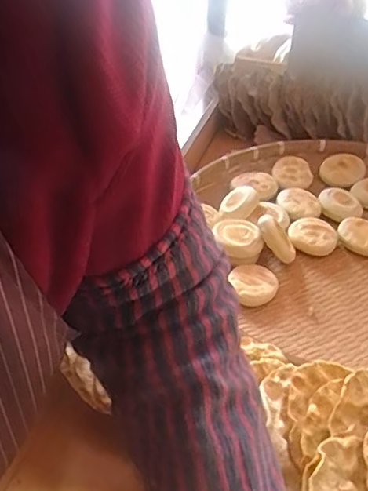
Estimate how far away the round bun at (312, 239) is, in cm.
77.8
